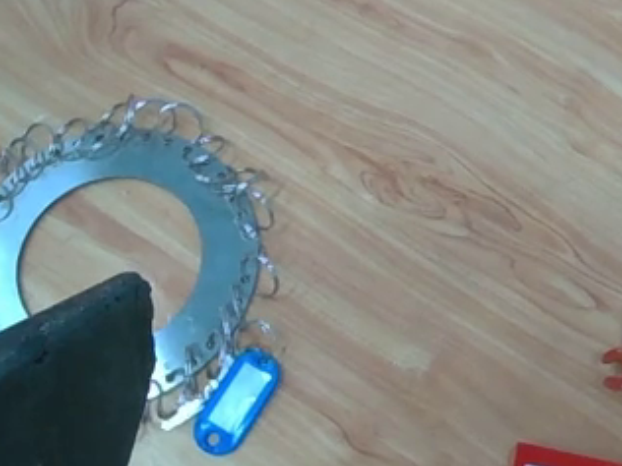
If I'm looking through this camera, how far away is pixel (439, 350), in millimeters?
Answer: 388
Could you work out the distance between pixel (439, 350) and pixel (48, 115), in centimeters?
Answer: 23.4
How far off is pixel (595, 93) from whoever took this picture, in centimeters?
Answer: 42.6
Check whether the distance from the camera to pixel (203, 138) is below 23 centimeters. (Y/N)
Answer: N
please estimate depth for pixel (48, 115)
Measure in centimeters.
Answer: 45.4
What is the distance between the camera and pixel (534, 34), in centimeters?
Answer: 44.2
